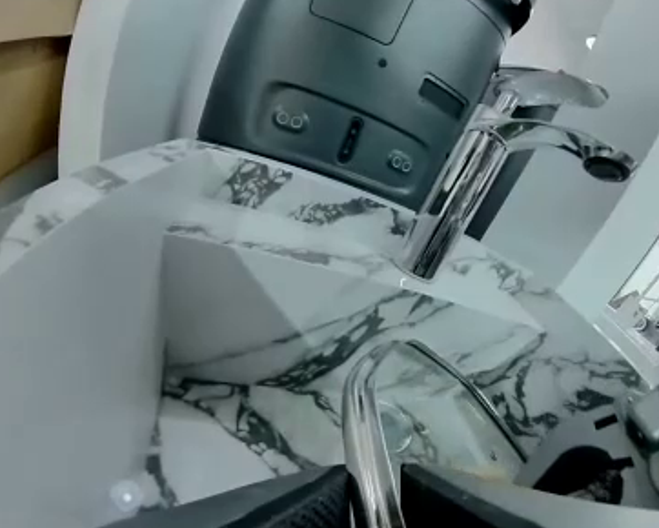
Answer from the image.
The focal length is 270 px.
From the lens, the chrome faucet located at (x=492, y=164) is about 196 mm away.
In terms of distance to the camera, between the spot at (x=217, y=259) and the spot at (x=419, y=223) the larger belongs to the spot at (x=419, y=223).
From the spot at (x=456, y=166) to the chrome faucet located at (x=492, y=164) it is 29 mm.
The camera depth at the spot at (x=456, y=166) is 207 mm.
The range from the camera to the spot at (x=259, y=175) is 235 mm.
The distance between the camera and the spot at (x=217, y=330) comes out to 202 mm.
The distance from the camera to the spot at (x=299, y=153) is 541 mm.
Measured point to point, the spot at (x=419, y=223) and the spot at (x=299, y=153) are 381 mm apart.
